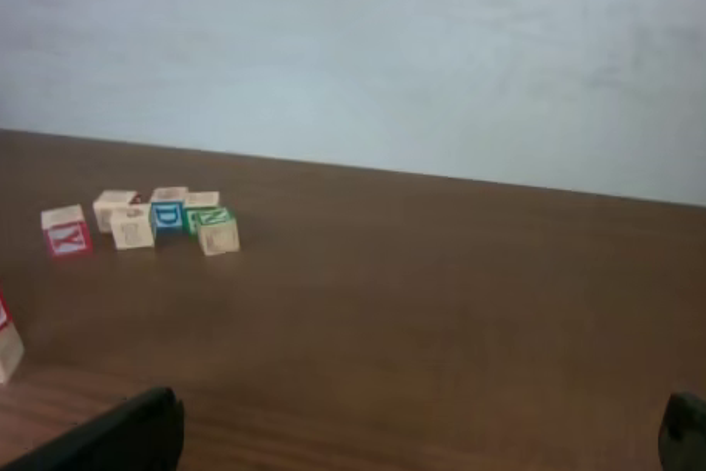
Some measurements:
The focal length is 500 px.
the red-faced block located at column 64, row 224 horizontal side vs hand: left
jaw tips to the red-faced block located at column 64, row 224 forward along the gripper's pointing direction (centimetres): 31.1
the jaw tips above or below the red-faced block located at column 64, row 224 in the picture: below
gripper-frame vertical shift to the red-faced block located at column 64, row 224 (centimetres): down 9.8
